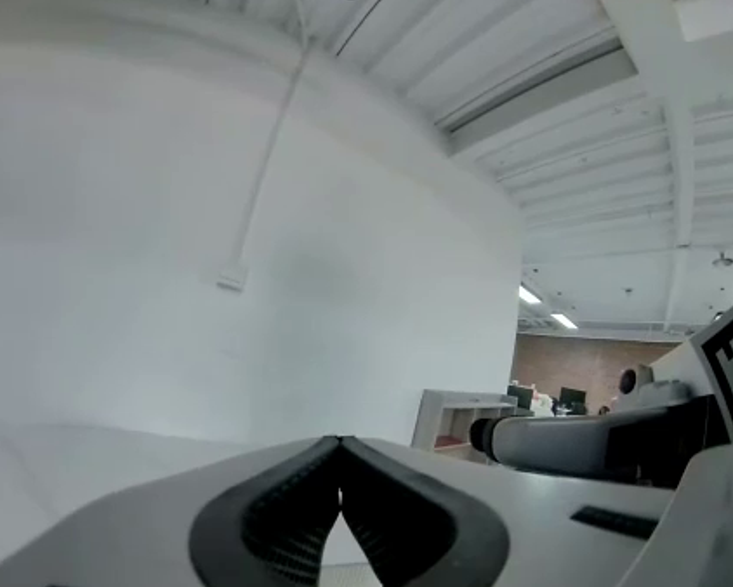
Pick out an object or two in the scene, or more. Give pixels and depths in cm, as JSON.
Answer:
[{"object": "washed-out wall", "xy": [96, 263], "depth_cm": 56.8}]

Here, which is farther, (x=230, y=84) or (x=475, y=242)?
(x=475, y=242)

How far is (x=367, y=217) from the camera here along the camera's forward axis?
3.915 feet

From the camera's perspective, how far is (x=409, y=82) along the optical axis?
1.262 m

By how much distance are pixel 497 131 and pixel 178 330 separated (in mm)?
1796

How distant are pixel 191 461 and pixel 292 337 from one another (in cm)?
55.1

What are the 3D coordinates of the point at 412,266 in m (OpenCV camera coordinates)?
(0.238, -0.139, 1.351)

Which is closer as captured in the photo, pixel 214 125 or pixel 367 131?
pixel 214 125

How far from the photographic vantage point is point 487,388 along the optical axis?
1797mm

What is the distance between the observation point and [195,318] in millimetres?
753

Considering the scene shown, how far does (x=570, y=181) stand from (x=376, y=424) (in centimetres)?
204.6

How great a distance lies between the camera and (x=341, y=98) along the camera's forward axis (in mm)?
1141

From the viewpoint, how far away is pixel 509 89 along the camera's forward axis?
116.2cm

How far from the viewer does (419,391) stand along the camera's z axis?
136.2 cm

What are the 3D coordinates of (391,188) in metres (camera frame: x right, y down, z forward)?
(0.133, -0.534, 1.293)

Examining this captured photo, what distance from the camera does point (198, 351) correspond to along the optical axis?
29.59 inches

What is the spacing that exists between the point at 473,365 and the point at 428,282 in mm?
709

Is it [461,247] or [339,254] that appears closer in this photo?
[339,254]
